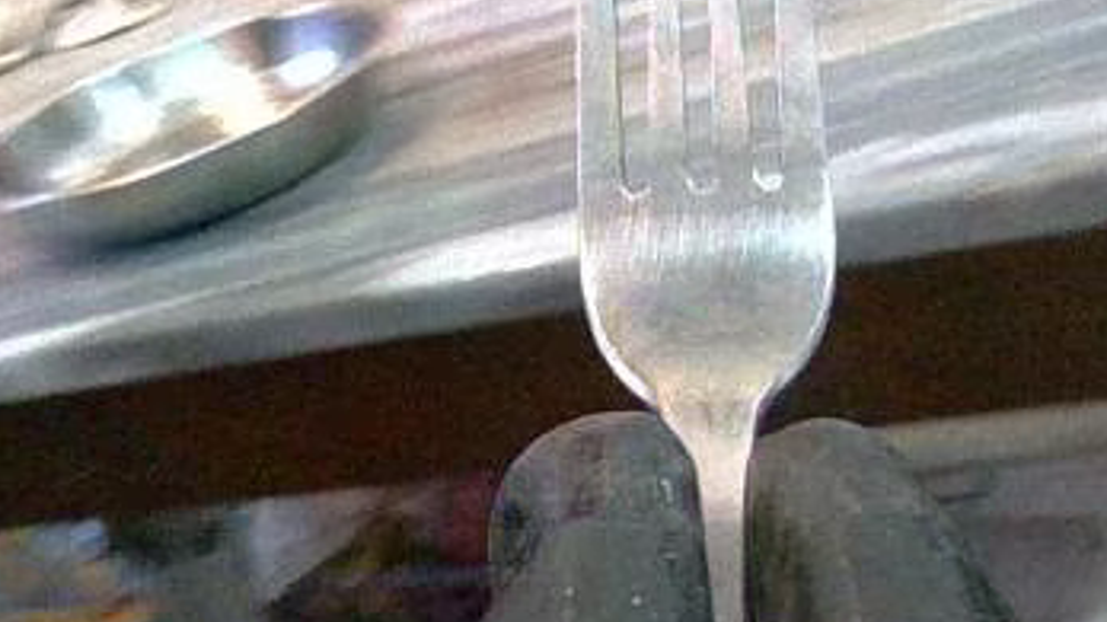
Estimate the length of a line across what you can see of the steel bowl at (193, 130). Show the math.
True size ≈ 13.0 cm
Opposite edges: (1, 209), (376, 55)
Size in pixels = √((376 - 1)² + (209 - 55)²) = 405 px
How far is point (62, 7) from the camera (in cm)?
73.3
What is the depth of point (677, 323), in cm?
11.5
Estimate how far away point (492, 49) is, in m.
0.492
